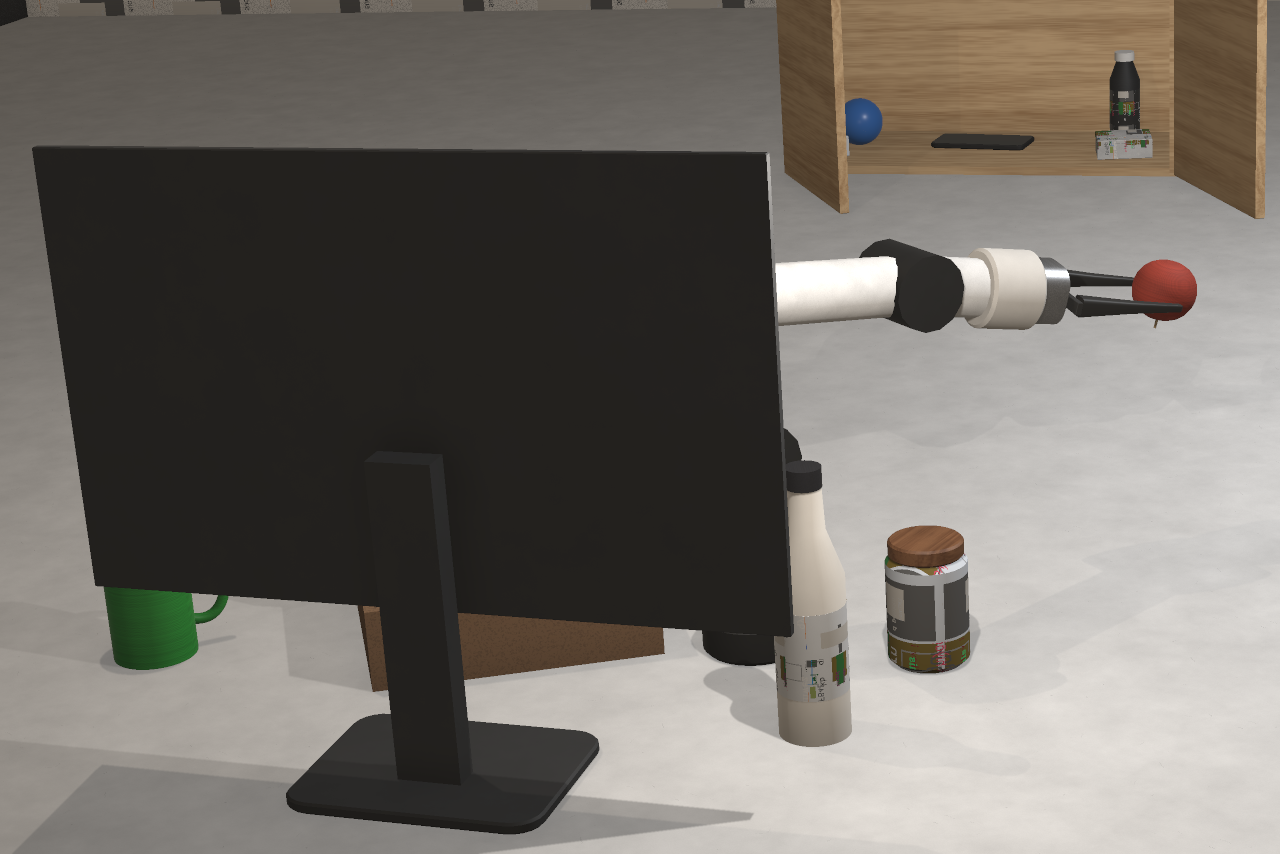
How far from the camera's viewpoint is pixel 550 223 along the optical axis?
1877 mm

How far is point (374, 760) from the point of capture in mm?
2085

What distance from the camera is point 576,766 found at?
2050mm

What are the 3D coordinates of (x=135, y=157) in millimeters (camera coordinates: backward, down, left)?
(-1973, -208, 389)

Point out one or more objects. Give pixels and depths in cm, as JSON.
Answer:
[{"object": "monitor", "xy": [429, 414], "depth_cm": 196.2}]

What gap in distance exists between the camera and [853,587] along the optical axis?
7.848ft

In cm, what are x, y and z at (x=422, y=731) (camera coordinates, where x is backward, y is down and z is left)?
(-202.7, 24.1, 17.2)

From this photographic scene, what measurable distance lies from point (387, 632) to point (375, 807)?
137 mm

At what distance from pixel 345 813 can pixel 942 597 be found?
0.54 meters

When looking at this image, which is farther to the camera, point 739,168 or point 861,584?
point 861,584

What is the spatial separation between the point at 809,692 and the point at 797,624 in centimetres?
5.9

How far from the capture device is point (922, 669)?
2.19 metres

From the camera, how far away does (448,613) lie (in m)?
1.99

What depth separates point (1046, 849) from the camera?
1.89 m

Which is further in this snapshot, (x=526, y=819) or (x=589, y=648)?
(x=589, y=648)

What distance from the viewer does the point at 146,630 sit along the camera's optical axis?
230.6cm

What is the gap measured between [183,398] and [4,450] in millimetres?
994

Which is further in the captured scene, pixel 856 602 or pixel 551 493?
pixel 856 602
